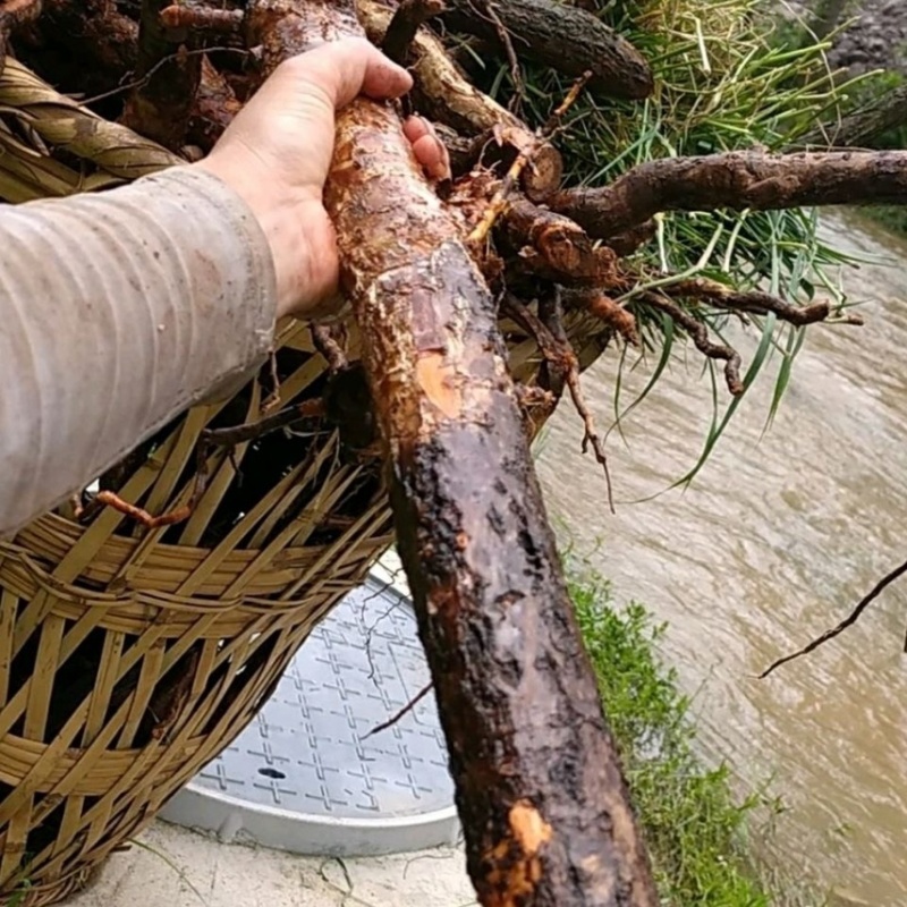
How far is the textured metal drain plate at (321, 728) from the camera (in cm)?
118.6
